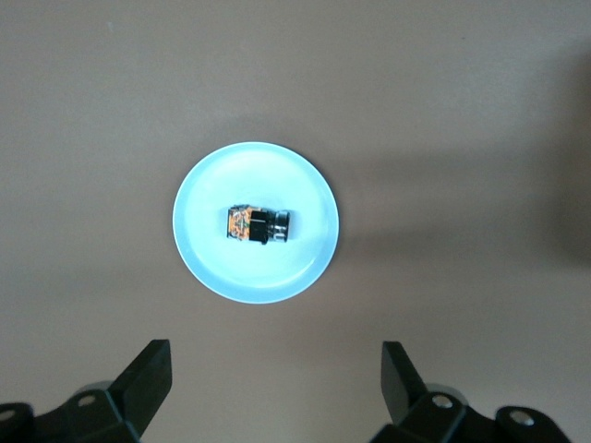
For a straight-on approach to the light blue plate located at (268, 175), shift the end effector 1 in left and 4 in up.
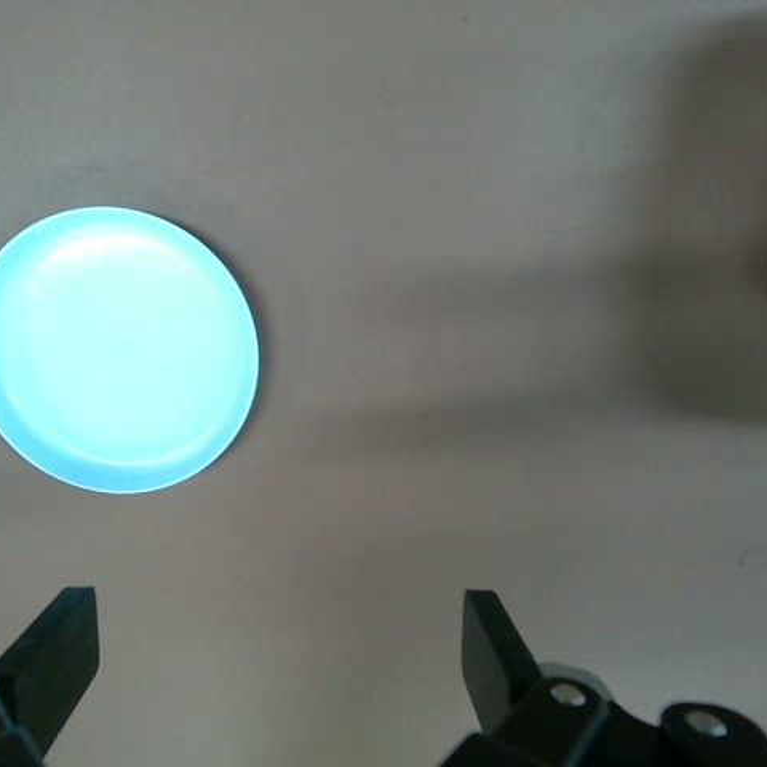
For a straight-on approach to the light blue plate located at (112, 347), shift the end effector 5 in left and 3 in up.
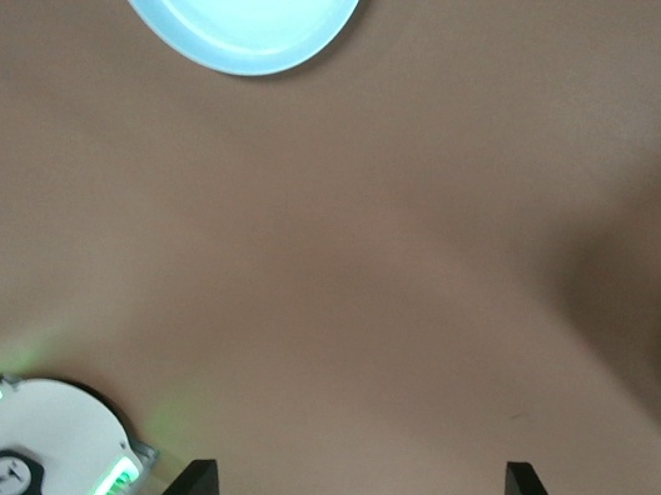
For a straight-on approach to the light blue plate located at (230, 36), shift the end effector 4 in left and 9 in up.
